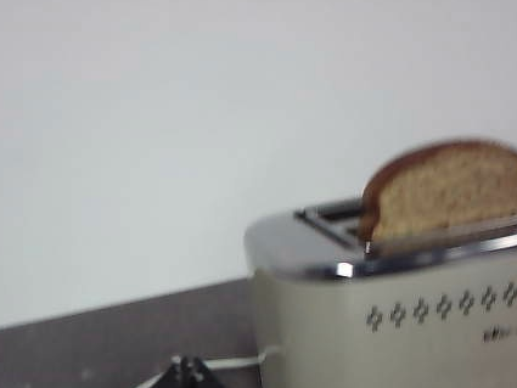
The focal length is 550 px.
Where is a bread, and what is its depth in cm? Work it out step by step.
Position in the image: (466, 180)
Edge pixels: (433, 145), (449, 225)
Apparent span = sqrt((449 - 433)^2 + (225 - 145)^2) = 82 px
Real span: about 4.8 cm
Depth = focal length * real span / apparent span = 550 * 4.8 / 82 = 32.2 cm
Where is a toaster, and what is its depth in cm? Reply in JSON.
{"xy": [415, 350], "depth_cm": 32.0}
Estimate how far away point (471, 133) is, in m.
0.802
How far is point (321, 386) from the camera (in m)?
0.335
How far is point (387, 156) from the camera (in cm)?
79.0
